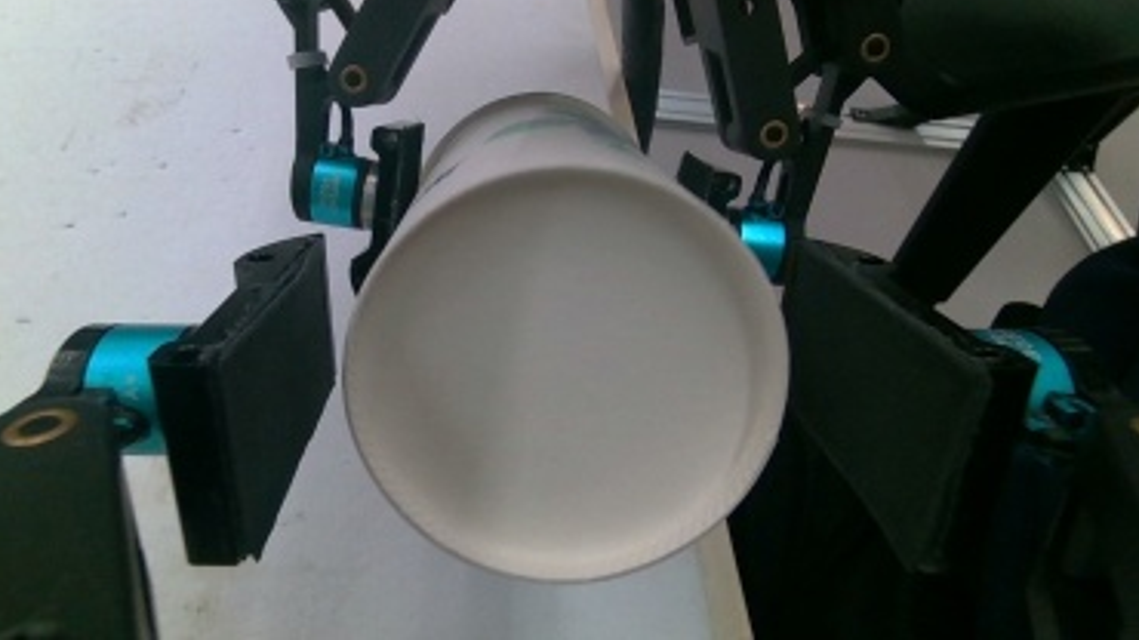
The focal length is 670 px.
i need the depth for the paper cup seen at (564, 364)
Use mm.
I'd estimate 74 mm.
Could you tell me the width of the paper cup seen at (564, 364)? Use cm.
5.0 cm or so.
